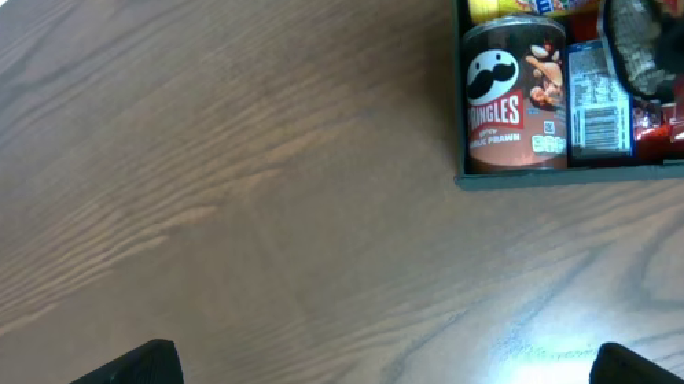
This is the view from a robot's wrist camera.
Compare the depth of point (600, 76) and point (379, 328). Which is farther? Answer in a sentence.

Of point (600, 76) and point (379, 328), the more remote from the camera is point (379, 328).

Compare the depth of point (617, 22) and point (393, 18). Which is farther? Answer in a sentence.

Of point (617, 22) and point (393, 18), the more remote from the camera is point (393, 18).

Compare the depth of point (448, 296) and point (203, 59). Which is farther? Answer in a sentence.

Of point (448, 296) and point (203, 59), the more remote from the camera is point (203, 59).

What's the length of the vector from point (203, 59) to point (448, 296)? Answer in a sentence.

A string stretched from point (203, 59) to point (448, 296) would measure 12.7 inches.

